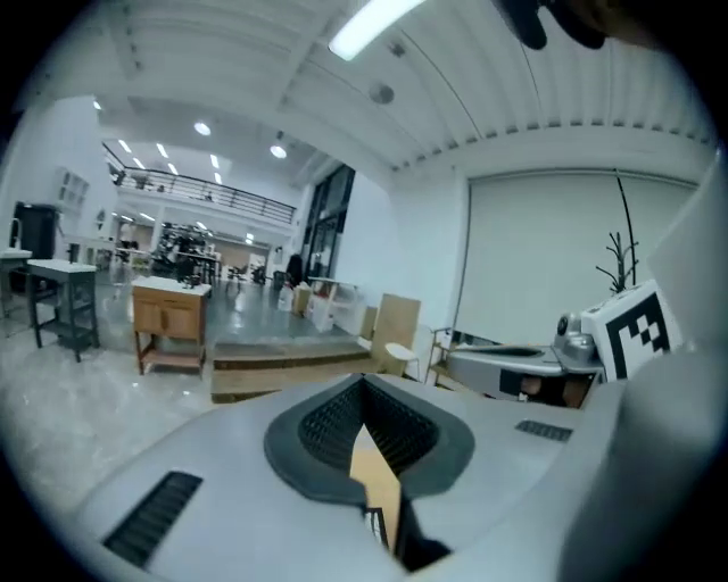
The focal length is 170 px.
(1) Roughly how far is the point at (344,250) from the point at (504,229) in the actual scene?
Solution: Estimated: 9.3 feet.
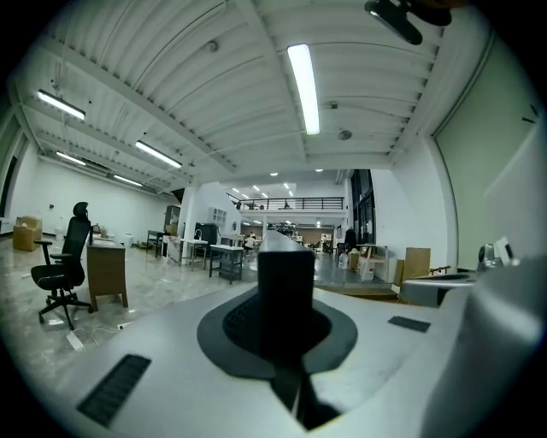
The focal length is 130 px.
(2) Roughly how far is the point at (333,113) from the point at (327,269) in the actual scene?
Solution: Estimated: 12.1 feet.
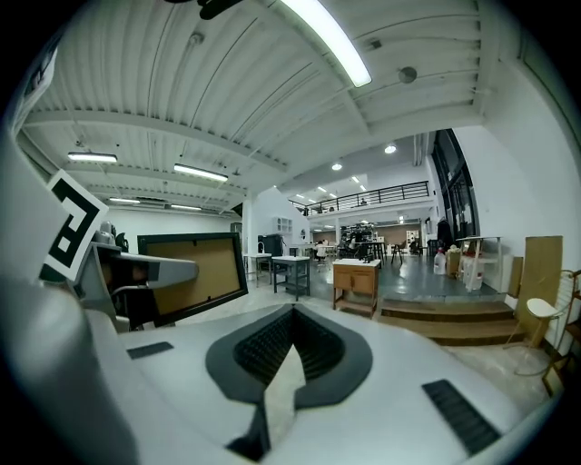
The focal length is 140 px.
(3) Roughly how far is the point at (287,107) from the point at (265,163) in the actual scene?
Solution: Estimated: 4.2 feet.
